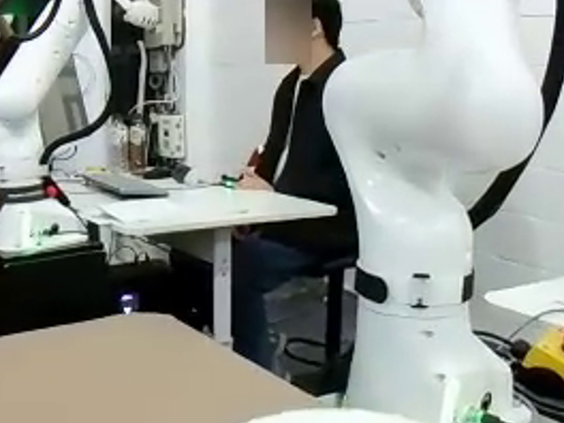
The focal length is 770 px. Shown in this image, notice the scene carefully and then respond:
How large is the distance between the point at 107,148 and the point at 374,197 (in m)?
2.185

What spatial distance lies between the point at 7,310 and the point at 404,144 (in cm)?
180.7

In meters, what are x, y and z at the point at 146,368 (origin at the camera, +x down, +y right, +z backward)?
(0.127, -0.112, -0.618)

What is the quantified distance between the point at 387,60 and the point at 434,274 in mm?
200

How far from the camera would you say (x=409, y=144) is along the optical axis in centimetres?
68.1

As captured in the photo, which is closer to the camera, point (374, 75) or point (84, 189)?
point (374, 75)

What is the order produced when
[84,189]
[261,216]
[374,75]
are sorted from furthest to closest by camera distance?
[84,189], [261,216], [374,75]

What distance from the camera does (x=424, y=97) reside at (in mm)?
648

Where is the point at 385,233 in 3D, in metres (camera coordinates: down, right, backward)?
(0.020, 0.095, -0.711)

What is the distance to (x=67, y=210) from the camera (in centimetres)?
175.2

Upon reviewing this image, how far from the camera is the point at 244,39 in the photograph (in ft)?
14.389

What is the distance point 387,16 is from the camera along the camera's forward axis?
11.477 feet

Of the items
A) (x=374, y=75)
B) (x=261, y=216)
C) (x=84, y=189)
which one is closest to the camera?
(x=374, y=75)

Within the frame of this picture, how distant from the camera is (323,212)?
2.069 metres

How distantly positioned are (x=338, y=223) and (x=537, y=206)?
1086 mm

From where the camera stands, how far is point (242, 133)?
4.499 m

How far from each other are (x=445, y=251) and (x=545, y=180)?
92.88 inches

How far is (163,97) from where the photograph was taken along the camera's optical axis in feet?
16.082

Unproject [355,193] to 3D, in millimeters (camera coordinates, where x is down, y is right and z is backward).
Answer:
(-18, 71, -745)

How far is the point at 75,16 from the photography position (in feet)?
5.466

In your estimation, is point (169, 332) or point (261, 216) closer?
point (169, 332)

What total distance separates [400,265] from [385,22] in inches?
117.63
